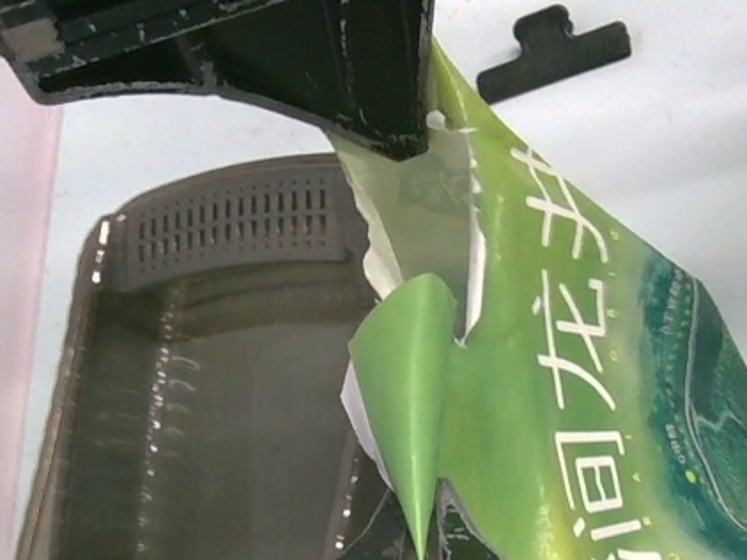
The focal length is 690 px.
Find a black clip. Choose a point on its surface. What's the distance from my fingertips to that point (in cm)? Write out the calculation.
Where the fingertips would meet: pixel (424, 461), depth: about 14.9 cm
Black clip: pixel (554, 55), depth: about 45.0 cm
Forward = object depth - fingertip depth = 45.0 - 14.9 = 30.1 cm
Right of the fingertips: about 8.2 cm
Down from the fingertips: about -22.9 cm
Distance = sqrt(forward^2 + right^2 + down^2) = sqrt(30.1^2 + 8.2^2 + (-22.9)^2) = 38.7 cm
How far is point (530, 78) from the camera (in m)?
0.456
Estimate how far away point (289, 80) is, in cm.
18.9
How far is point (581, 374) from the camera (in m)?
0.208
